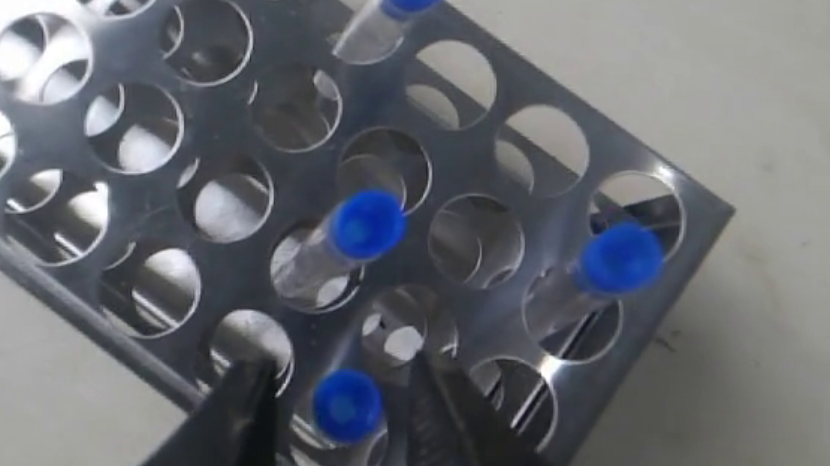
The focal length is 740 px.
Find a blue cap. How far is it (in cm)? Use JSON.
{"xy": [346, 401], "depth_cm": 15.0}
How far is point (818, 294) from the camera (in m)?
0.257
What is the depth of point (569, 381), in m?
0.162
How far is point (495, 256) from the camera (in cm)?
16.7
